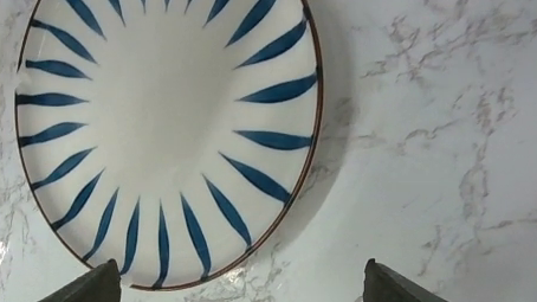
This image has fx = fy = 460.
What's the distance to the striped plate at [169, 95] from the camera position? Roughly 26.2 centimetres.
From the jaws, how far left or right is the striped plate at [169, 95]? 4.1 centimetres left.
